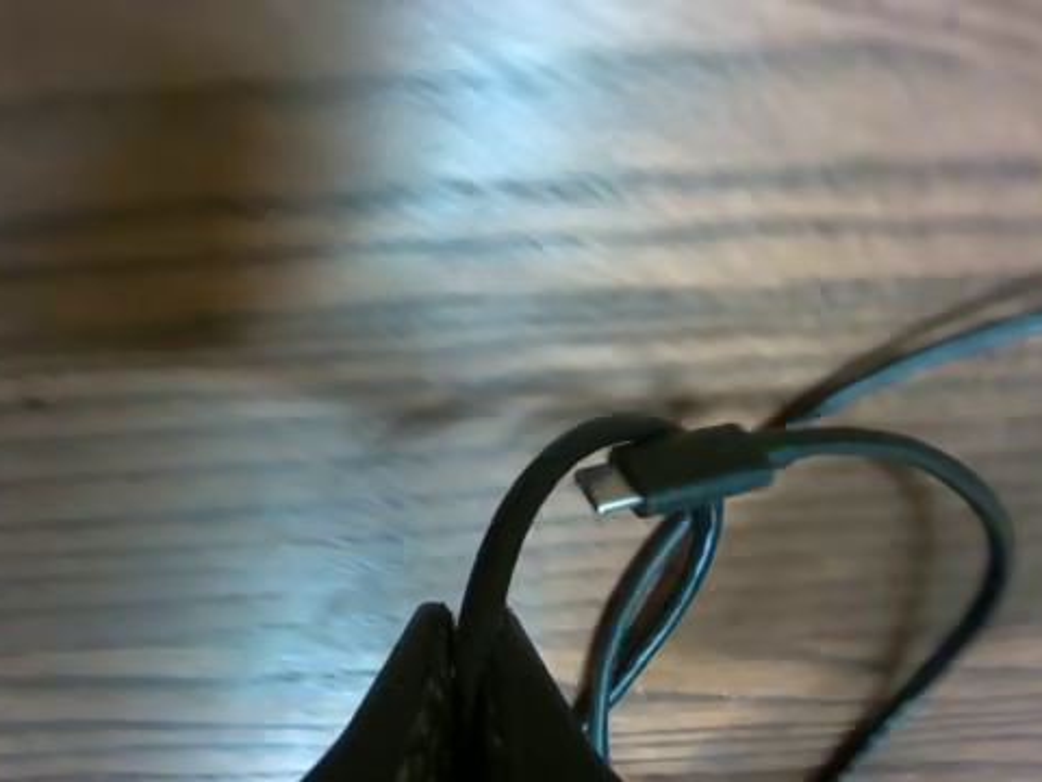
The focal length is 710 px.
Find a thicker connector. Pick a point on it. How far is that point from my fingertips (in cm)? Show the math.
Where the fingertips would meet: at (467, 642), depth ≈ 9.5 cm
Thicker connector: at (674, 474), depth ≈ 10.7 cm
Ahead = object depth - fingertip depth = 10.7 - 9.5 = 1.2 cm
Right of the fingertips ≈ 3.1 cm
Down from the fingertips ≈ -2.1 cm
Total distance = sqrt(ahead^2 + right^2 + down^2) = sqrt(1.2^2 + 3.1^2 + (-2.1)^2) = 3.9 cm
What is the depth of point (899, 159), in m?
0.122
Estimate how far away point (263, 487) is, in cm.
11.7
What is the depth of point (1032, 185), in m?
0.130
